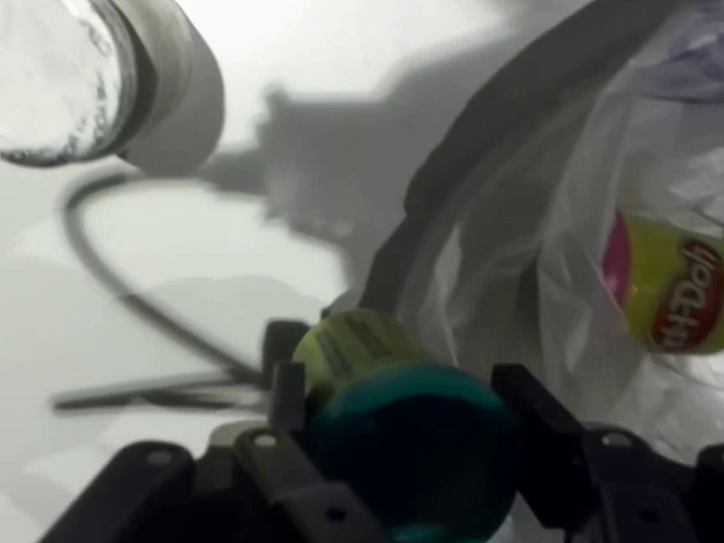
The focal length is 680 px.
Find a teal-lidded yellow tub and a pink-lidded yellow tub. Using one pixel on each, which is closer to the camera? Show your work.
Teal-lidded yellow tub: at (412, 438), depth ≈ 14.0 cm
Pink-lidded yellow tub: at (688, 284), depth ≈ 19.8 cm
Compare the depths: 14.0 < 19.8
Closer to the camera: teal-lidded yellow tub
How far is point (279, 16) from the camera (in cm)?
21.0
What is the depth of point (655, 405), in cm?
24.6
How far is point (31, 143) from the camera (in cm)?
14.2
